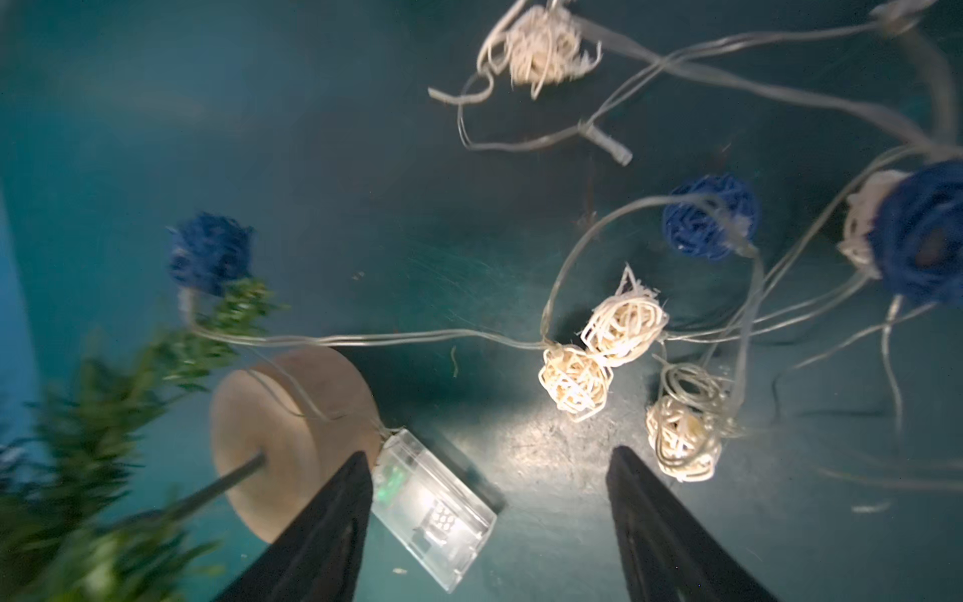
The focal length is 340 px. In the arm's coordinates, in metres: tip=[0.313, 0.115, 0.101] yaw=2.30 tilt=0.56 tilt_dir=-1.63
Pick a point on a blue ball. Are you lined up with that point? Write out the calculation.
Blue ball: pixel (693, 233)
Going straight down, the gripper lands at: (557, 384)
Error right in the picture ≈ 0.055 m
Error up in the picture ≈ 0.068 m
Picture right, in the arm's axes = (cos(yaw), sin(yaw)) = (cos(2.30), sin(2.30)) = (-0.666, 0.746)
Picture up, in the arm's axes = (-sin(yaw), cos(yaw)) = (-0.746, -0.666)
Move = error right × picture right + error up × picture up = 0.055 × (-0.666, 0.746) + 0.068 × (-0.746, -0.666) = (-0.087, -0.004) m
New position = tip + move = (0.313, 0.115) + (-0.087, -0.004) = (0.226, 0.111) m
Length of the move = √((-0.087)² + (-0.004)²) = 0.087 m
Lined up (within 0.02 m)? 0.087 ≥ 0.02, so no
